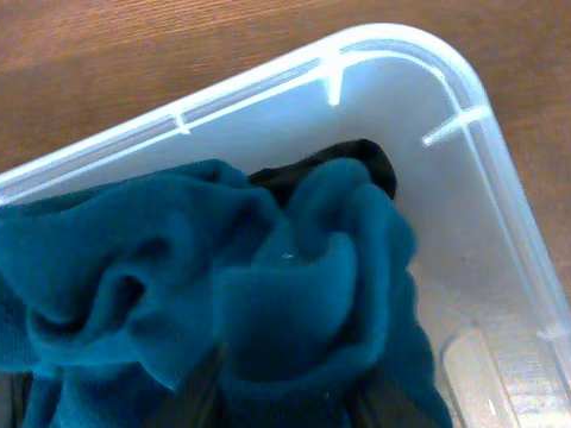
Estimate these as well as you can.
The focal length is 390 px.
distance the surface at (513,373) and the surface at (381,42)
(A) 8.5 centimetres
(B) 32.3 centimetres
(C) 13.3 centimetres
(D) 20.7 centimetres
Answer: D
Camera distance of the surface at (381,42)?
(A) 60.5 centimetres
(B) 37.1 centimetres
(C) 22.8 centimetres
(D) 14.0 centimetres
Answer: C
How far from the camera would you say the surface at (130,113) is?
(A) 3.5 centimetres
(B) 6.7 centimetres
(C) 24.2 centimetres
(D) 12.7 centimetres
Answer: C
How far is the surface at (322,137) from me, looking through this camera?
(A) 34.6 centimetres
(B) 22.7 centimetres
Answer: B
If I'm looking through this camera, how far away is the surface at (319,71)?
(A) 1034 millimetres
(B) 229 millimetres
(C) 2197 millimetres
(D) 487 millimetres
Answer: B
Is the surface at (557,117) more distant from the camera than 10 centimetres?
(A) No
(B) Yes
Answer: B
